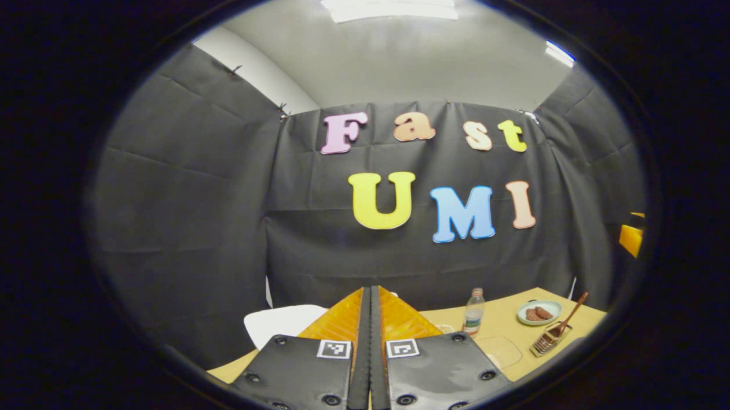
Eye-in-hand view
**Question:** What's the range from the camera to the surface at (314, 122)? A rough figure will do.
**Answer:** 119 cm

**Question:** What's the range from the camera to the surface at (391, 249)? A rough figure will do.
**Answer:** 89 cm

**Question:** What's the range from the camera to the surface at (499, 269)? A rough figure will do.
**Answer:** 71 cm

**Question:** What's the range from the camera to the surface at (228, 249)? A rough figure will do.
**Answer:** 74 cm

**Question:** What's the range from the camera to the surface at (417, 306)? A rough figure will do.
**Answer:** 81 cm

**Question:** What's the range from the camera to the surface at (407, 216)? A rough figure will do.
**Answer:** 89 cm

